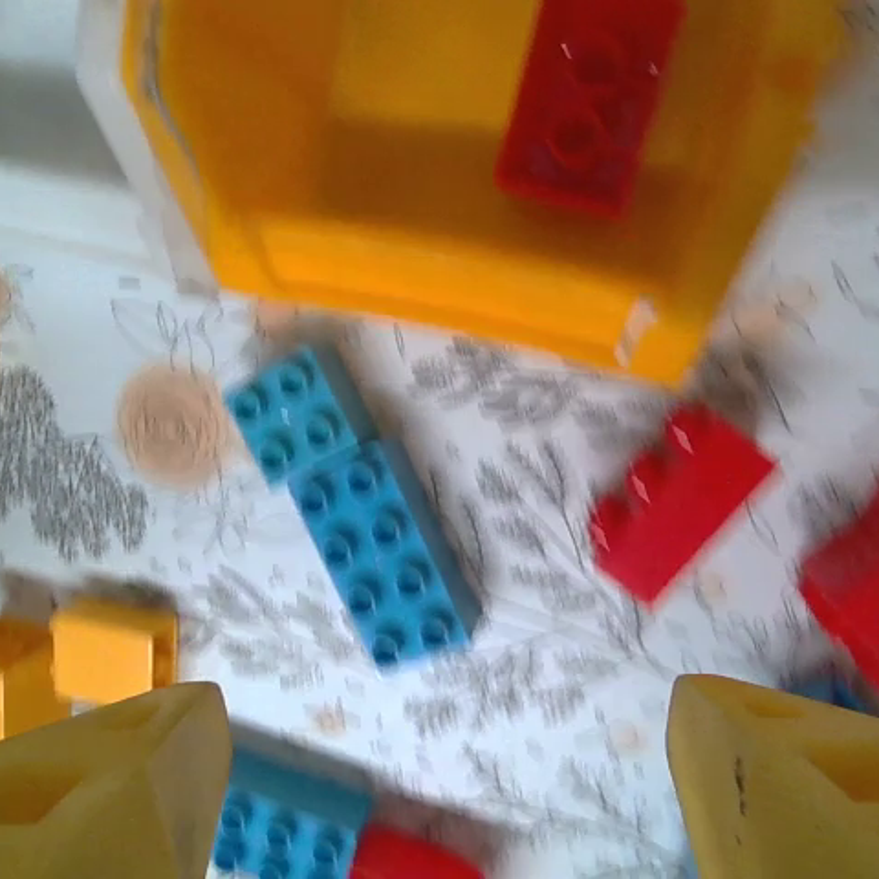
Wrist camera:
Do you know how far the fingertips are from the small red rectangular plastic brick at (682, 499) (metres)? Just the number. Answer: 0.10
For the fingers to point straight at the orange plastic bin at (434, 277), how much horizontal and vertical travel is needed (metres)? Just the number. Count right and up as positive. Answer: (+0.00, +0.04)
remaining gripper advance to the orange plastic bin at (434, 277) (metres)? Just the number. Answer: 0.10
